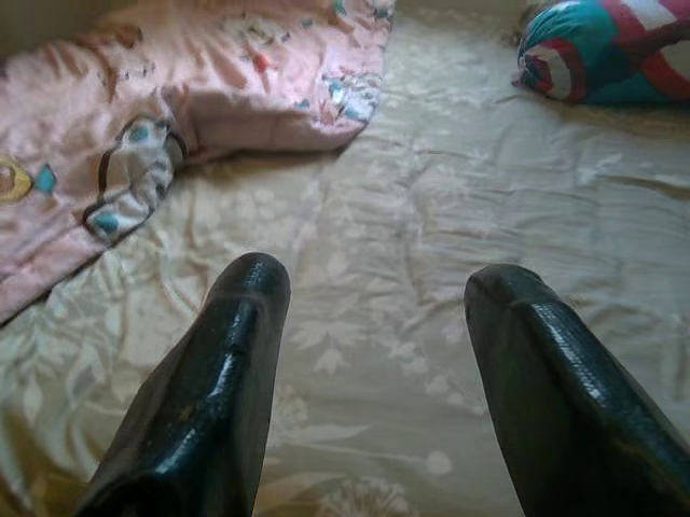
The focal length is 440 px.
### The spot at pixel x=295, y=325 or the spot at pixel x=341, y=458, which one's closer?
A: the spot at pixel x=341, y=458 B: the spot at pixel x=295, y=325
A

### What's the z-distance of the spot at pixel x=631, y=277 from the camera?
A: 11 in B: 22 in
B

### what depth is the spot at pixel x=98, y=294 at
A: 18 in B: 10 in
A

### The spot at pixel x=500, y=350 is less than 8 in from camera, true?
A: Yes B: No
A

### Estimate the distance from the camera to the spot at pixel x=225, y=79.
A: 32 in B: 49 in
A

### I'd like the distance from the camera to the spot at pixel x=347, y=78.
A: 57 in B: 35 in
B

